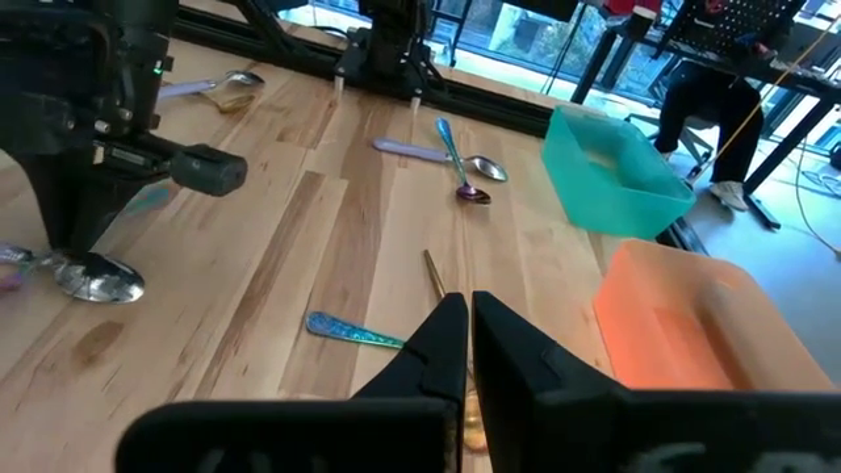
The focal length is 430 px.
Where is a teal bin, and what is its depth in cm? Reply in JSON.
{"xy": [623, 195], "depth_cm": 44.4}
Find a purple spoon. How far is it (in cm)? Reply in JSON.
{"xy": [471, 195], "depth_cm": 45.7}
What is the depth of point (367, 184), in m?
0.436
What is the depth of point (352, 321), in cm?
31.2
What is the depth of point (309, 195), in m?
0.402
